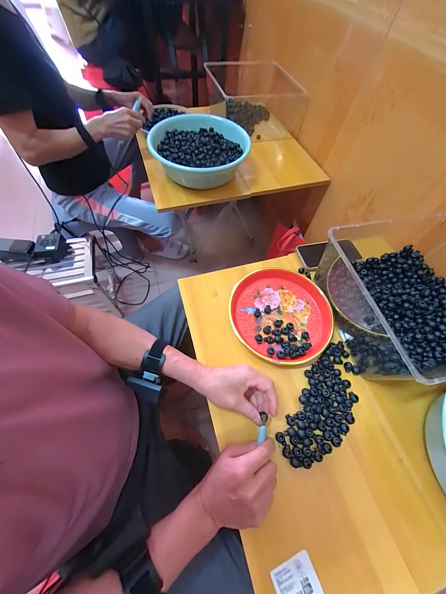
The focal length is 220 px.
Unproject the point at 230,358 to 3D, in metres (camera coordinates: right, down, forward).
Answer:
(0.015, 0.122, 0.438)

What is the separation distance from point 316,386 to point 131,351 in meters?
0.34

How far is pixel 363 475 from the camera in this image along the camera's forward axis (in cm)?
34.9

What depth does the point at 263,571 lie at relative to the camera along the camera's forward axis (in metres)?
0.30

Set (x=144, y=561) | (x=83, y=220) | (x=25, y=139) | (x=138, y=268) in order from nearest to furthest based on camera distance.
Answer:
1. (x=144, y=561)
2. (x=25, y=139)
3. (x=83, y=220)
4. (x=138, y=268)

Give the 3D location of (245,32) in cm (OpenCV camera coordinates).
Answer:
(8.4, -97.5, 80.8)

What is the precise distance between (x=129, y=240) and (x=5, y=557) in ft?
3.35

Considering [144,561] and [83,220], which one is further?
[83,220]

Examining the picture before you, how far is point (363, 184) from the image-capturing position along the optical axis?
613mm

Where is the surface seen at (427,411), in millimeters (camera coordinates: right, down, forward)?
(374, 209, 402)

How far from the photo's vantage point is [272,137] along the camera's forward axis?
782 mm

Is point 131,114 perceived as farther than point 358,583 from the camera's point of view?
Yes

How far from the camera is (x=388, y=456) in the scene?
363mm

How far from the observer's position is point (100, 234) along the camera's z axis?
1.02 metres

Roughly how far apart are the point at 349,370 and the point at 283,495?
0.788 feet

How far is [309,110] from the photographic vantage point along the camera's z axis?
703 mm

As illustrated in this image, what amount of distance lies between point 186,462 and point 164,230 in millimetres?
698

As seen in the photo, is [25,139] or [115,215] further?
[115,215]

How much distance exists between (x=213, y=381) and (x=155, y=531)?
0.20m

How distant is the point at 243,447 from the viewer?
0.34 meters

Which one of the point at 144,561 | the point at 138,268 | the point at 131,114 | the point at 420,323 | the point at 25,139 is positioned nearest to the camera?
the point at 144,561

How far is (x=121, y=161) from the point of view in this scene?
2.956 ft

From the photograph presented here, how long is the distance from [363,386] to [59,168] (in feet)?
3.14
